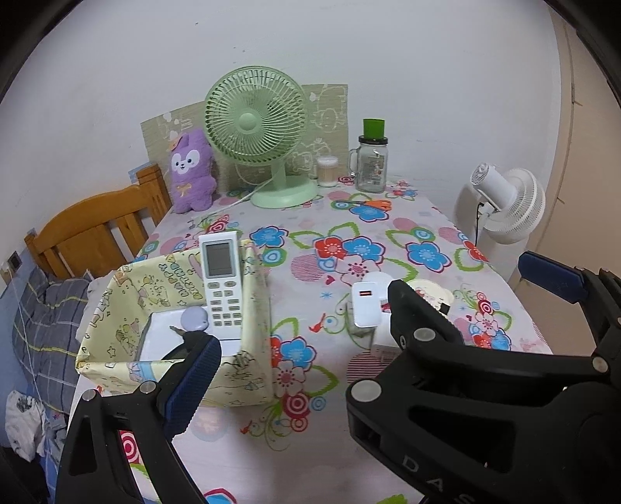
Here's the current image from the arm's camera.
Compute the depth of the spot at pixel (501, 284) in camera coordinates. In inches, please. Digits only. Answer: 12.1
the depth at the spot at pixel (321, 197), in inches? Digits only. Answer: 22.0
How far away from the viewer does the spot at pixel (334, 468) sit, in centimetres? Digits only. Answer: 15.9
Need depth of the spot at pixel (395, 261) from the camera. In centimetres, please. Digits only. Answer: 36.7
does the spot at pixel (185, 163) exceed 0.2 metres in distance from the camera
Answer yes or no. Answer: Yes.
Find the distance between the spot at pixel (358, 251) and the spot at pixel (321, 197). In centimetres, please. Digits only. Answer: 22.9
